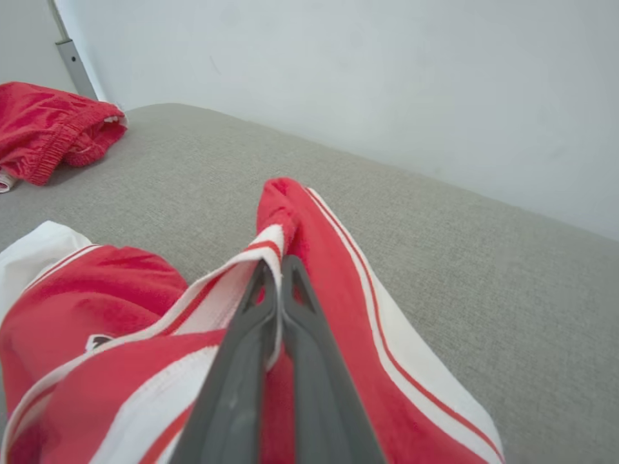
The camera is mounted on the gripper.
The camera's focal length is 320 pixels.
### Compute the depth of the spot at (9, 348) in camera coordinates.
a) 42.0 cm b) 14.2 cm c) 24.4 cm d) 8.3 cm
b

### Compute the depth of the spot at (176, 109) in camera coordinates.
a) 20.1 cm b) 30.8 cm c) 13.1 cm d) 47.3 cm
d

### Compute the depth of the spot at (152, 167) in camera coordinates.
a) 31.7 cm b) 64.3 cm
a

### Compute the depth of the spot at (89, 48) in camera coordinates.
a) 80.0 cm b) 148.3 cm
a

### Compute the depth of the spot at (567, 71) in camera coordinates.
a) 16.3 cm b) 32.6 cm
b

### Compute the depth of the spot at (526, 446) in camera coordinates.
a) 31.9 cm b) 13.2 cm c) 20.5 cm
b

